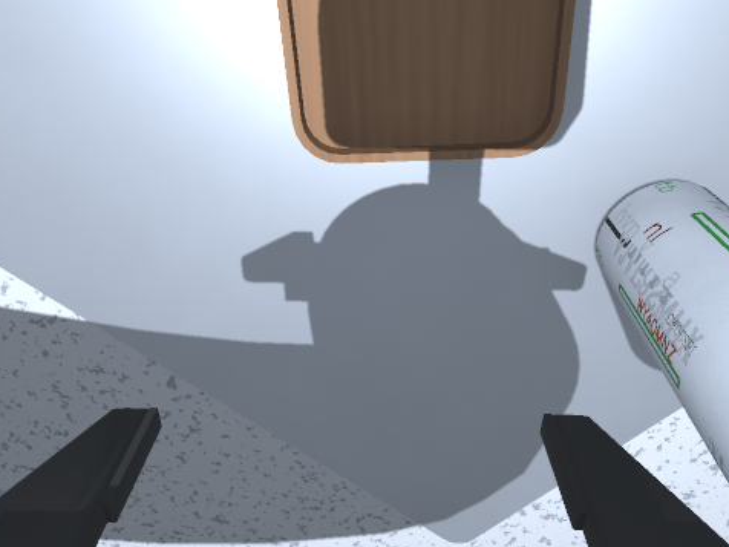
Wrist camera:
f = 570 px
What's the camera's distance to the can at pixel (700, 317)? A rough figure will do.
It's roughly 6in from the lens.
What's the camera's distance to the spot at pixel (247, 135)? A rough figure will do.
It's roughly 9in from the lens.
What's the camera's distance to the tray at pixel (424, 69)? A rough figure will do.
It's roughly 8in from the lens.
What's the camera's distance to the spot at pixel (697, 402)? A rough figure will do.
It's roughly 6in from the lens.
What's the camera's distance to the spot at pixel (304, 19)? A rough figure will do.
It's roughly 8in from the lens.
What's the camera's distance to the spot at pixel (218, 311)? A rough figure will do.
It's roughly 11in from the lens.
